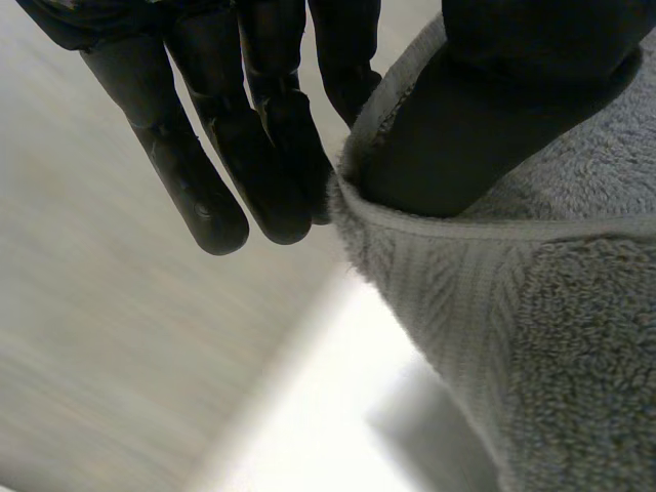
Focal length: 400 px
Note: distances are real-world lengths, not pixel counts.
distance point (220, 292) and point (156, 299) 85 mm.
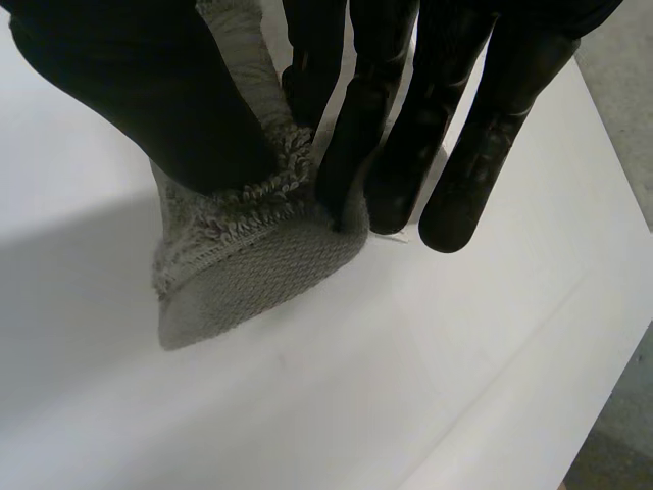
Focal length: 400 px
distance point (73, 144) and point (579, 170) 563 mm.
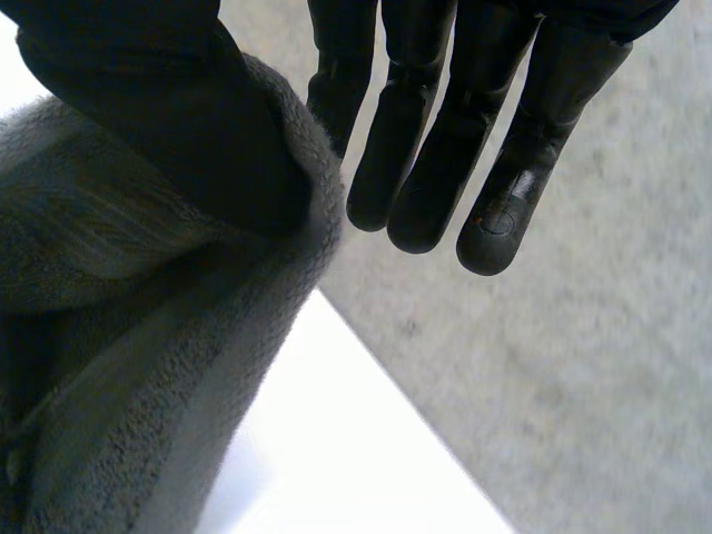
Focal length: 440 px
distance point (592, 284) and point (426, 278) 210 mm.
